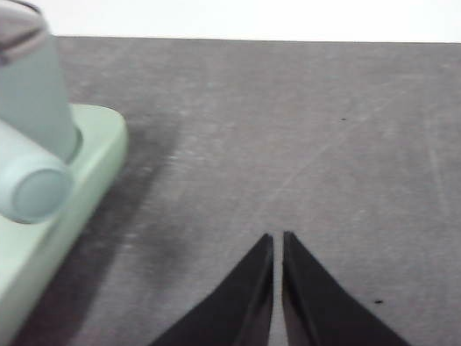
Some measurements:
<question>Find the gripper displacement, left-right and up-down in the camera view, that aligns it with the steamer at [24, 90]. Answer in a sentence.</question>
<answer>The offset is 15 centimetres left and 2 centimetres up.</answer>
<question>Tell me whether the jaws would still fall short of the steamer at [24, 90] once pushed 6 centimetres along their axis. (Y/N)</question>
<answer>Y</answer>
